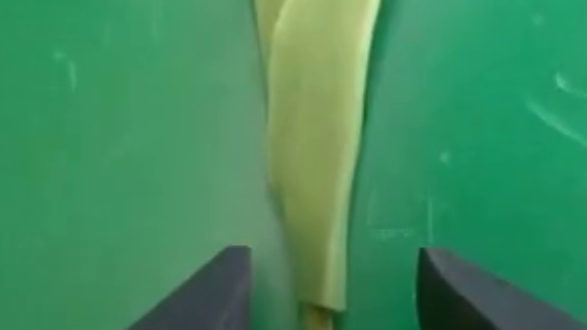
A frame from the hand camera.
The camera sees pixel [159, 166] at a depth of 12.5 cm.
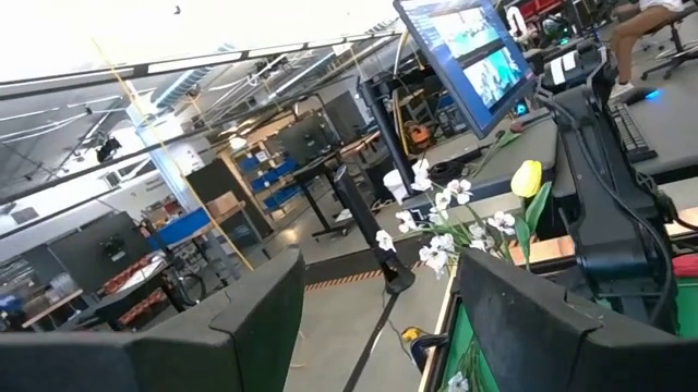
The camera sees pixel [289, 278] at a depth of 8.6 cm.
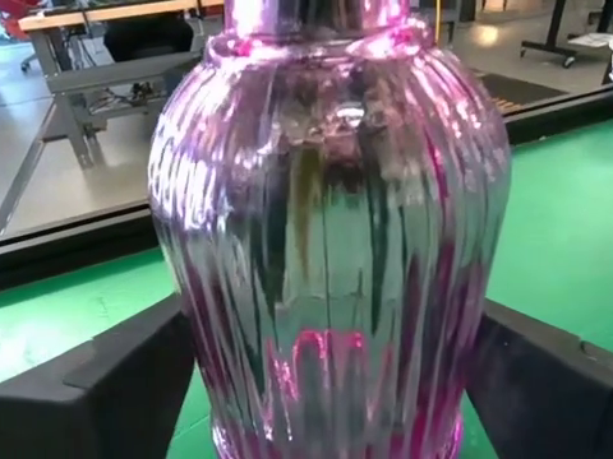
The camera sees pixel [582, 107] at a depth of 30.1 cm.
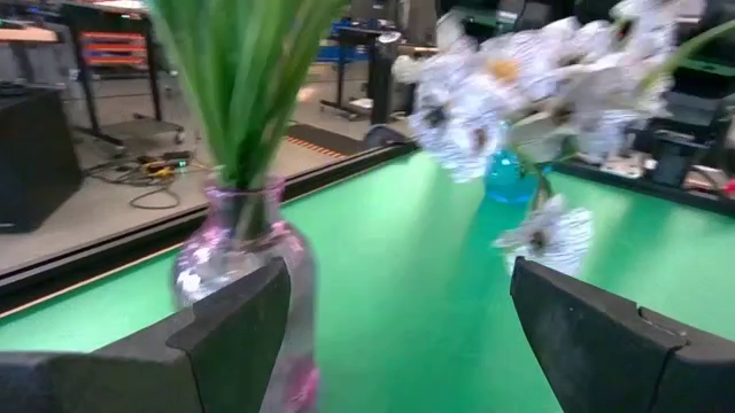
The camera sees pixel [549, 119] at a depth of 21.5 cm.
